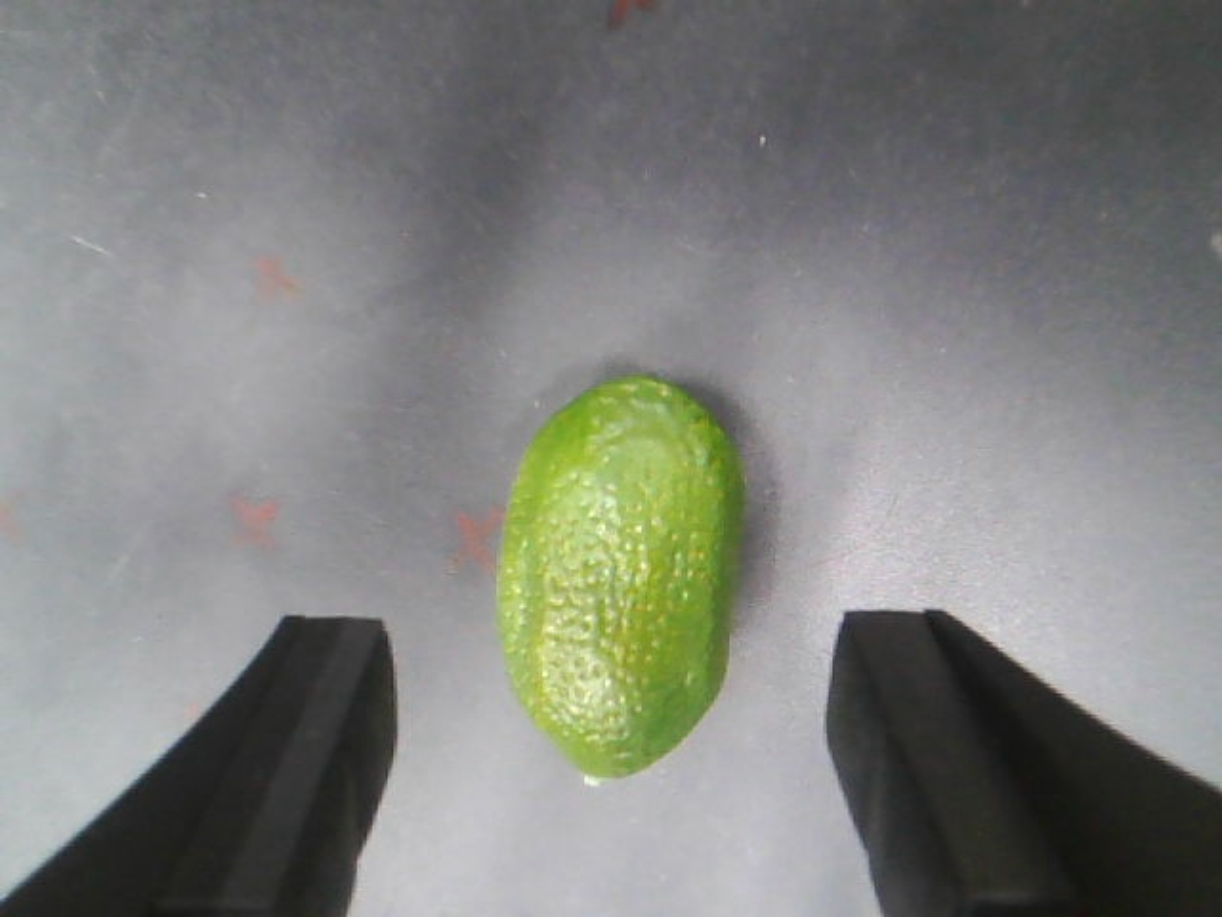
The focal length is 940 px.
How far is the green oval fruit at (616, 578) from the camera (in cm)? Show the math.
True size ≈ 8.2 cm
Edges: (594, 776), (639, 378)
Size in pixels = √((639 - 594)² + (776 - 378)²) = 401 px
Depth = focal length × true size / size in pixels = 940 × 8.2 / 401 = 19.2 cm
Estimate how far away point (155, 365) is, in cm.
23.4
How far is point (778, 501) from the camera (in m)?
0.225
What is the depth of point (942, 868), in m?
0.081
